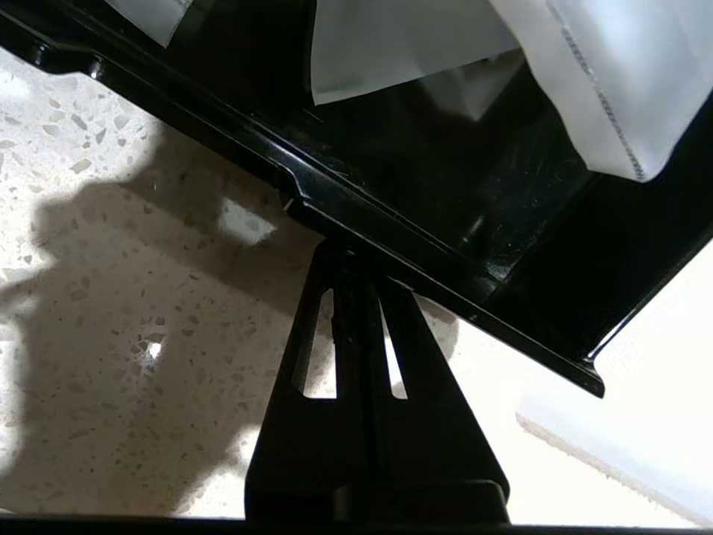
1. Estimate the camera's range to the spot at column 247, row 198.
13.9 cm
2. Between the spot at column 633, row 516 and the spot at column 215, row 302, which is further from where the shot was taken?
the spot at column 633, row 516
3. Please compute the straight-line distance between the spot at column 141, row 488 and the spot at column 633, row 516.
21.4 cm
